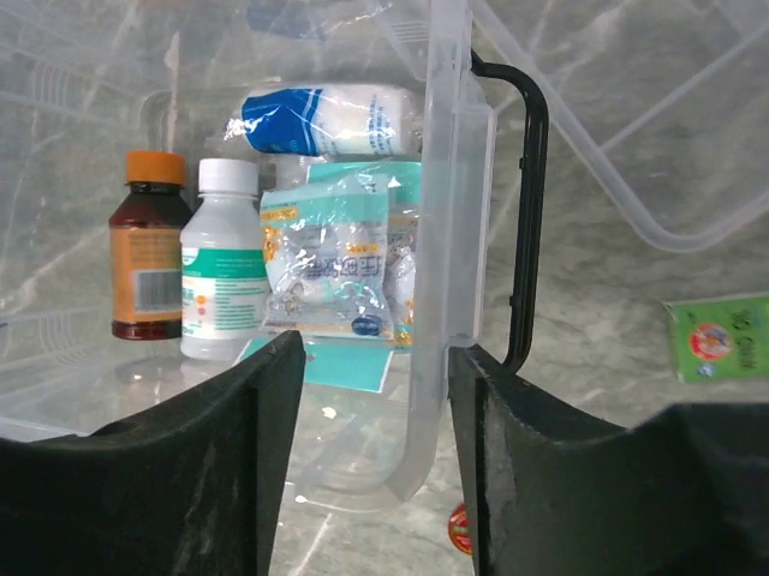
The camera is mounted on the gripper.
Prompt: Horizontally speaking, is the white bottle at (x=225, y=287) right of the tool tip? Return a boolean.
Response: False

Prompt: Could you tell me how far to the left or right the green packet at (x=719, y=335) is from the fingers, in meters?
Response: 0.138 m right.

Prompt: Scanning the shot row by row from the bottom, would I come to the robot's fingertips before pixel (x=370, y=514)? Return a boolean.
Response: False.

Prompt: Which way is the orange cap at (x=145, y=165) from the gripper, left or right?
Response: Left.

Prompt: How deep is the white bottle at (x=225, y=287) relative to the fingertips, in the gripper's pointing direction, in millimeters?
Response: Around 61 mm.

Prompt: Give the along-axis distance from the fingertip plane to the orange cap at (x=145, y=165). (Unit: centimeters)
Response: Around 11.9 cm.

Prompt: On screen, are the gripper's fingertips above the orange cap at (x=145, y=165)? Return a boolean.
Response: False.

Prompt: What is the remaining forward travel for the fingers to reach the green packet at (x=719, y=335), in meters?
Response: Around 0.026 m.

